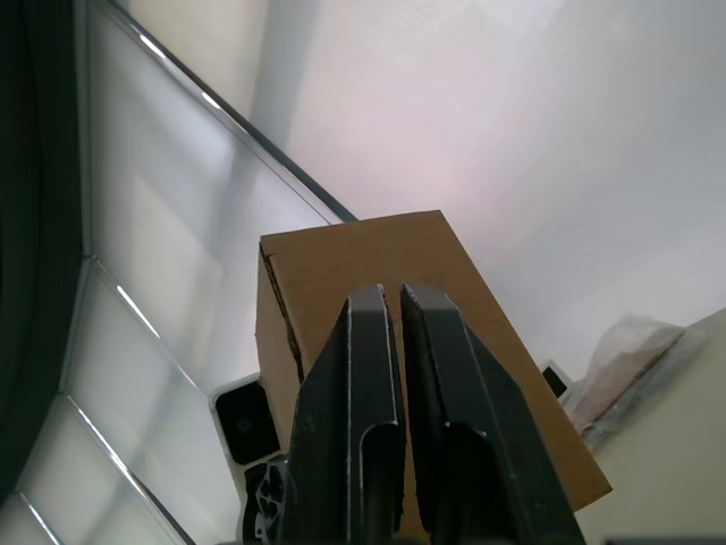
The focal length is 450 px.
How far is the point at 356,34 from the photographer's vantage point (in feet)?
2.552

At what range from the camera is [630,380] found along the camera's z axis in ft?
1.780

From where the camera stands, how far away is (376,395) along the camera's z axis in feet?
0.207

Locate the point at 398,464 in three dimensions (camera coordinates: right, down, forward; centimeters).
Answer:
(0.5, 2.8, 6.4)

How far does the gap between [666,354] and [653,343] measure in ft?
0.097

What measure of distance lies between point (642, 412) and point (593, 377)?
101 mm

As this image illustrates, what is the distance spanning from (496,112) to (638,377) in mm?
423

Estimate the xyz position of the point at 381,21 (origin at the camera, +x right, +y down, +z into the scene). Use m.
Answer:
(0.033, -0.418, 0.741)

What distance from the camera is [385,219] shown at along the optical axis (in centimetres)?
14.0

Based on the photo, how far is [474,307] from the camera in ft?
0.437

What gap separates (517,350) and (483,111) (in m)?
0.647

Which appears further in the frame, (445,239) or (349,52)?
(349,52)

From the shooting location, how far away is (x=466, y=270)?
0.456ft

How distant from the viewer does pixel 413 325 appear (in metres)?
0.081

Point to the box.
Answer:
(469, 304)

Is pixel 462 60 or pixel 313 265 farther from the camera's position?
pixel 462 60

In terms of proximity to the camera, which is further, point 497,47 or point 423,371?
point 497,47

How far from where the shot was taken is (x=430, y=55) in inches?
28.04
